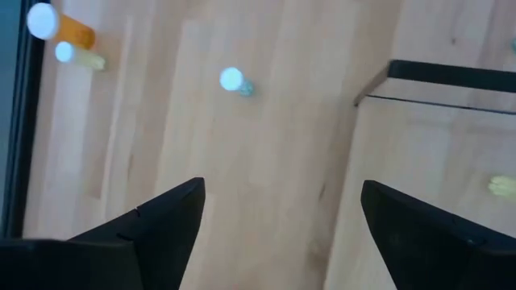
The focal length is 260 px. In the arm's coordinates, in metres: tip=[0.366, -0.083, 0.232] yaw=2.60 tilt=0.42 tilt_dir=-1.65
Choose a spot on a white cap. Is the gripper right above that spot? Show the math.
White cap: pixel (231, 76)
Where the gripper would land: (304, 166)
Gap right in the image ≈ -0.079 m
Gap up in the image ≈ 0.106 m
Image right, in the arm's axes = (cos(yaw), sin(yaw)) = (cos(2.60), sin(2.60)) = (-0.857, 0.516)
Image up, in the arm's axes = (-sin(yaw), cos(yaw)) = (-0.516, -0.857)
Move = gap right · image right + gap up · image up = -0.079 · (-0.857, 0.516) + 0.106 · (-0.516, -0.857) = (0.013, -0.132) m
New position = tip + move = (0.366, -0.083) + (0.013, -0.132) = (0.379, -0.215) m
Distance to move = √(0.013² + (-0.132)²) = 0.133 m
Lined up (within 0.02 m)? 0.133 ≥ 0.02, so no
